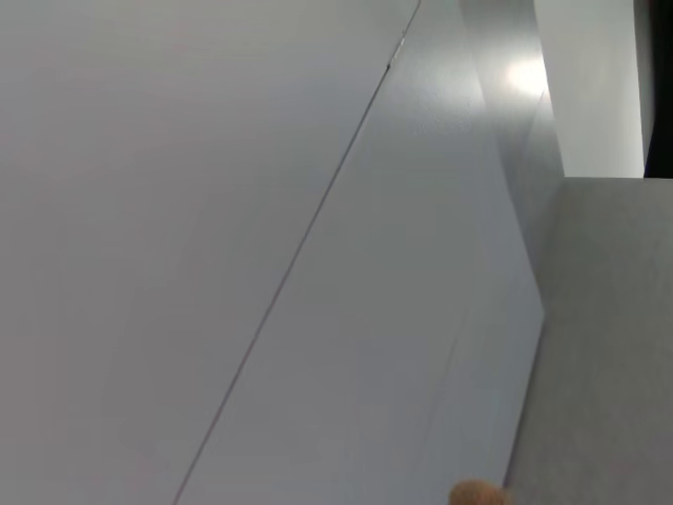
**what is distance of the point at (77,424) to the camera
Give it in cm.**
It's 33.3 cm away.

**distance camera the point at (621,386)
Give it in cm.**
Roughly 110.8 cm.

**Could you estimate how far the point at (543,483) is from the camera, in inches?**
The depth is 41.9 in.

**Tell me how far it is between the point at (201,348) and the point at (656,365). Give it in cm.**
Around 95.5 cm.

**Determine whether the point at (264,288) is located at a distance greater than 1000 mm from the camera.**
No

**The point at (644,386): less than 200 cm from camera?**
Yes

